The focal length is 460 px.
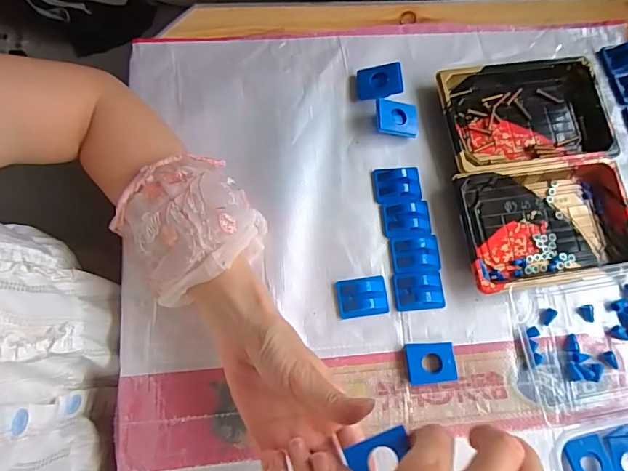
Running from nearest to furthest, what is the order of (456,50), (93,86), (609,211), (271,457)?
(271,457) → (93,86) → (609,211) → (456,50)

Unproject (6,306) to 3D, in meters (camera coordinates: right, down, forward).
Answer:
(-0.199, 0.046, 0.296)

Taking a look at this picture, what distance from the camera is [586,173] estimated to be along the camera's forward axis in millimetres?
449

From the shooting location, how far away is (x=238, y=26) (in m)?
0.476

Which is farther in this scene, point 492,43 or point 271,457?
point 492,43

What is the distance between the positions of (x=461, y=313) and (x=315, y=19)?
0.336 meters

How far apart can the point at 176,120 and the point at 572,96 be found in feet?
1.332

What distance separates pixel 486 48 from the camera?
1.615 ft

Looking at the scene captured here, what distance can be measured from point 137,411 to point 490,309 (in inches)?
12.56

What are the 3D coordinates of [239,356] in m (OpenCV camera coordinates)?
(-0.055, 0.089, 0.334)

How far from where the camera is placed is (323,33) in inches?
18.96

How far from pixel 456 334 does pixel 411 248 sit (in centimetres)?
8.6

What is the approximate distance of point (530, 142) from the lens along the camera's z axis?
18.20 inches

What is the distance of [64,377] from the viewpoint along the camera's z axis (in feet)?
1.222

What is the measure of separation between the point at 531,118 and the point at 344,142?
0.197 metres

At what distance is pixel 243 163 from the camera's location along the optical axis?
1.404 feet

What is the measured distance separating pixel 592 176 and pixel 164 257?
0.407 m

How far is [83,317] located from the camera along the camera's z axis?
0.368 meters

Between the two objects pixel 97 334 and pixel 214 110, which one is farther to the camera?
pixel 214 110

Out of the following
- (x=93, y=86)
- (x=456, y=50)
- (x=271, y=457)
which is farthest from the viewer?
(x=456, y=50)

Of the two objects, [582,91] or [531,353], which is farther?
[582,91]

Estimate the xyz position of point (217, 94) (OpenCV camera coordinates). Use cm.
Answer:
(-9.5, -14.0, 45.1)

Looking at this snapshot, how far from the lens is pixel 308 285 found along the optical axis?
410 mm
